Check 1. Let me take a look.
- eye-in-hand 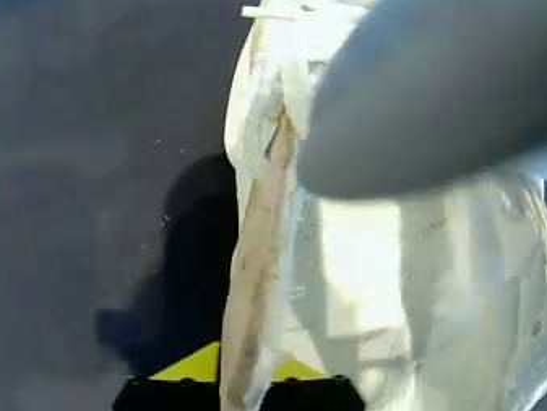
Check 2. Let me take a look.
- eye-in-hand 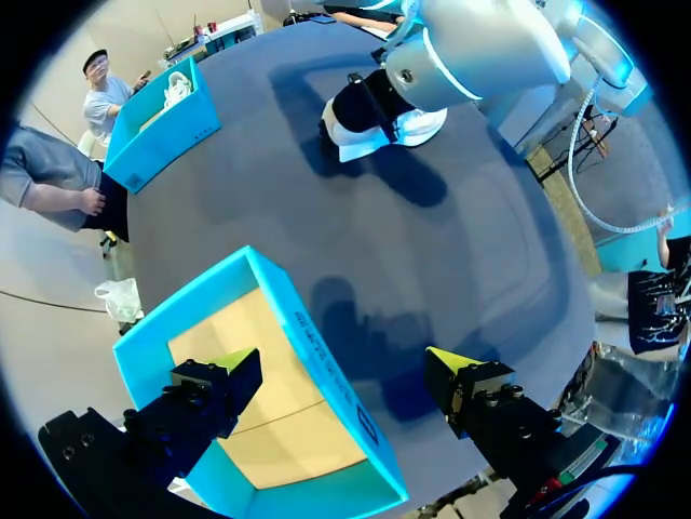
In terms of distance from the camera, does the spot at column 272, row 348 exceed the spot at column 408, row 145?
No
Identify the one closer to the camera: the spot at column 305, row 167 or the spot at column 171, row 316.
The spot at column 171, row 316
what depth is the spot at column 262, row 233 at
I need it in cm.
Approx. 37.6 cm
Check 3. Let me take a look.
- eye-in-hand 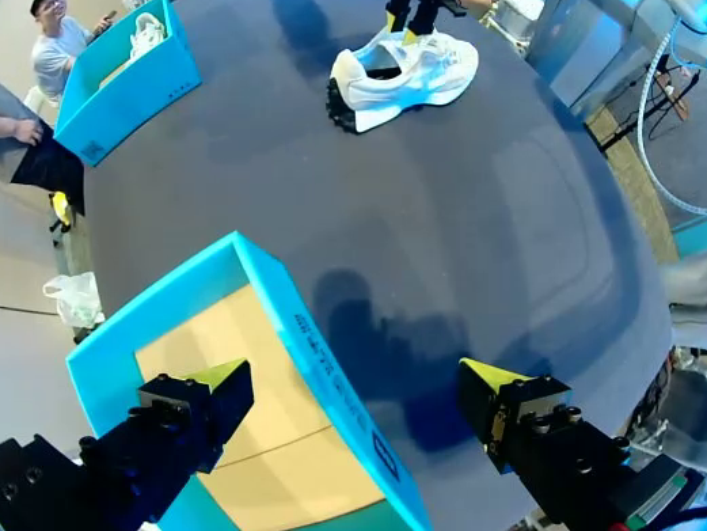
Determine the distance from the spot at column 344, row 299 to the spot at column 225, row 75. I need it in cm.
Approx. 47.5 cm
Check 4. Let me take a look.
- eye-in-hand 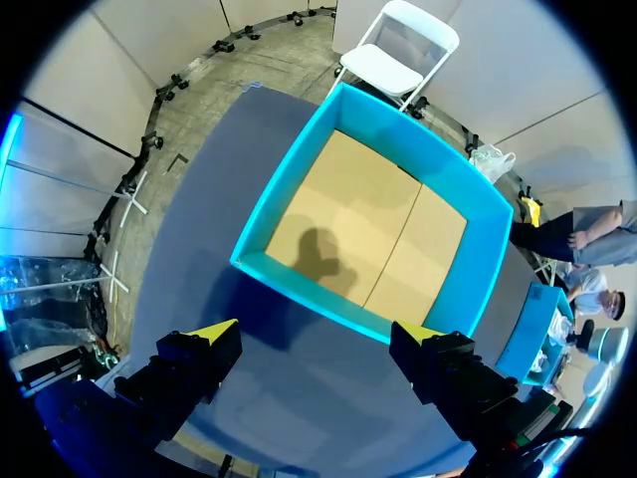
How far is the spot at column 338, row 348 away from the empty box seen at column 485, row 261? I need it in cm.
Approx. 32.6 cm
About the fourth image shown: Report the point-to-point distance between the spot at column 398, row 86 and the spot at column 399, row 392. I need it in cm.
Approx. 119.9 cm
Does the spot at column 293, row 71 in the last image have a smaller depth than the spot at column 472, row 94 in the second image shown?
No
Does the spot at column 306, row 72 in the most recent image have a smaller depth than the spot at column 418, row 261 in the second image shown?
No
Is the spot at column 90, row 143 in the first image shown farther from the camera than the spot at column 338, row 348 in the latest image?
No
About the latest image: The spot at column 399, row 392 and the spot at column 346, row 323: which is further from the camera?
The spot at column 399, row 392
